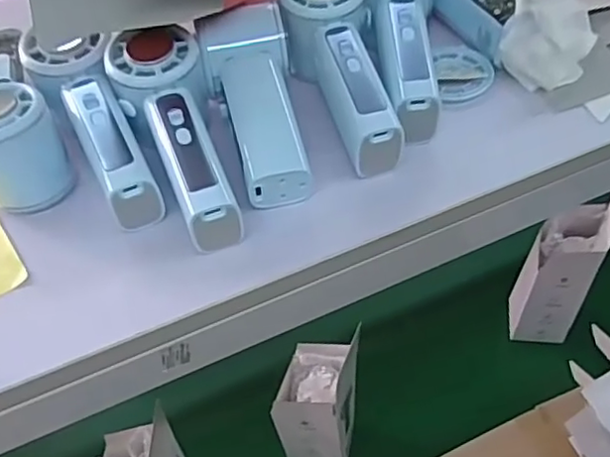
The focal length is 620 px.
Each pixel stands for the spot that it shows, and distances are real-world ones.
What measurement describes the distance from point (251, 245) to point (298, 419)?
1.056ft

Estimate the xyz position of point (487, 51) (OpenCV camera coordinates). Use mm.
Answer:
(129, -120, 467)

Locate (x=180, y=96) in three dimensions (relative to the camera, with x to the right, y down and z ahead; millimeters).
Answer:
(-76, -77, 402)

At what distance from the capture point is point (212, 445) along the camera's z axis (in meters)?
0.751

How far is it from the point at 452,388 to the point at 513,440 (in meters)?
0.102

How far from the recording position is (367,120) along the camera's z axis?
1.286ft

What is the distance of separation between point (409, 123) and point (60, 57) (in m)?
0.224

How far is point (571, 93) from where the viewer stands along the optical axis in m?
0.446

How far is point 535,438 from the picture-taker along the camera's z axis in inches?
29.18

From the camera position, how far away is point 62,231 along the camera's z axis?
400 millimetres

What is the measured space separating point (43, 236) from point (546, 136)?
333 millimetres

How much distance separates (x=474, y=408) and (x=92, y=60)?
63.4 centimetres

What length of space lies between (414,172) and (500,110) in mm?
79

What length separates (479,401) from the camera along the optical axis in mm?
811

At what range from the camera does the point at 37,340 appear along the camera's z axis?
35.4 cm

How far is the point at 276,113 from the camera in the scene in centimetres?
41.2

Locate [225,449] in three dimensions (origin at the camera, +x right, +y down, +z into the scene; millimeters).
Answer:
(-101, 281, 751)

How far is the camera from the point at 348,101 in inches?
15.95
